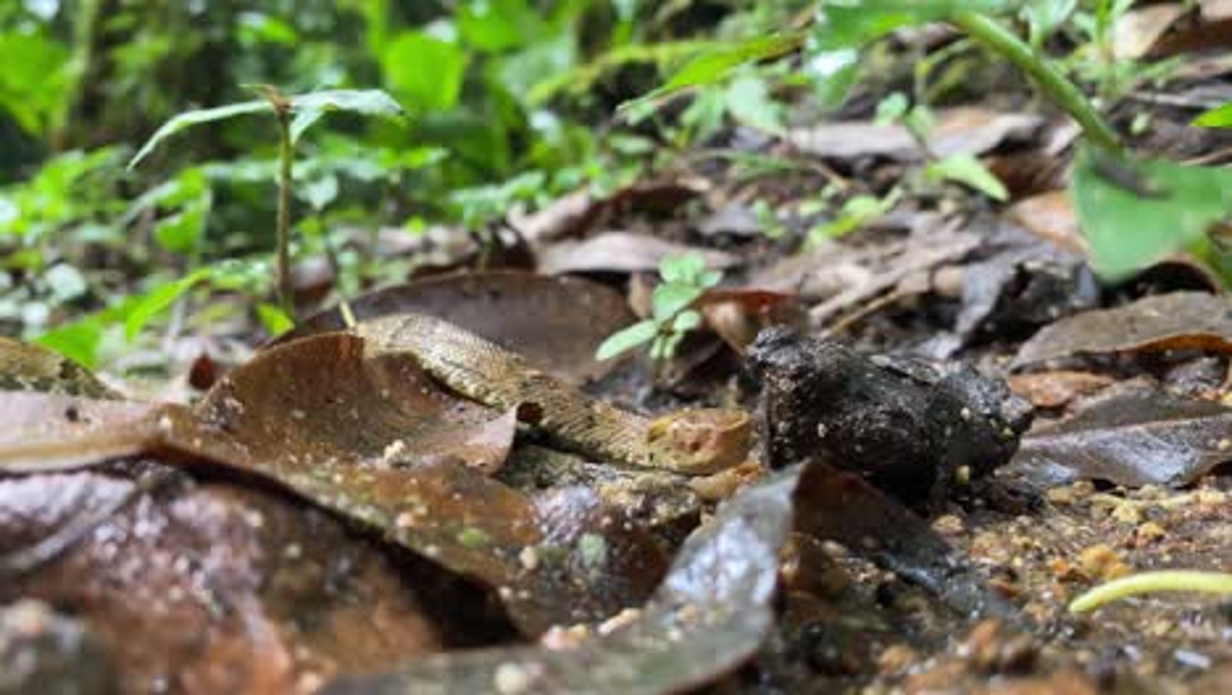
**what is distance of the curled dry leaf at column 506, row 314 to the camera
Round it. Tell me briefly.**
Roughly 0.58 m.

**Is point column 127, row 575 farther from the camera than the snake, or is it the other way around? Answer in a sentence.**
The farther one is the snake.

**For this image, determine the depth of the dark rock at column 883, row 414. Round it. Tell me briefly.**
Maybe 0.41 m.

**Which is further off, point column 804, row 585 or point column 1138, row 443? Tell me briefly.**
Point column 1138, row 443, by depth.

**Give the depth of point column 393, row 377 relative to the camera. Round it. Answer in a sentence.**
I'd say 0.45 m.

